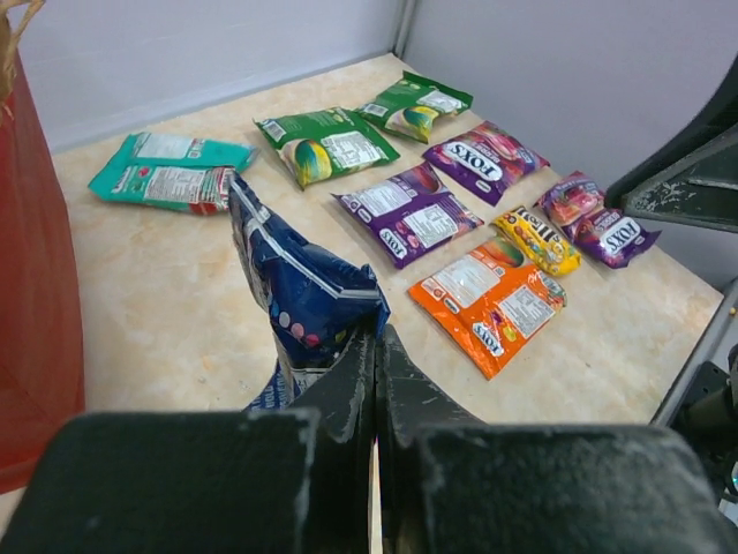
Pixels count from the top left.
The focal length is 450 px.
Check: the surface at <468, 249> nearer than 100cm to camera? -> Yep
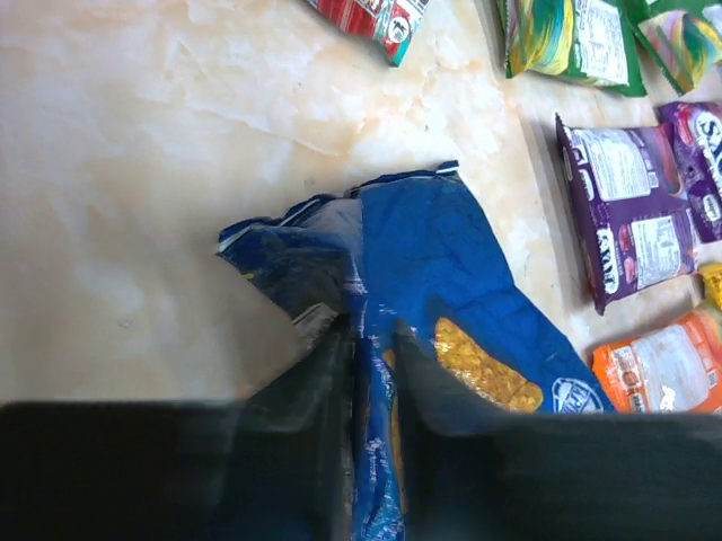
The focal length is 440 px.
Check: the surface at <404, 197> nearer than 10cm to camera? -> Nope
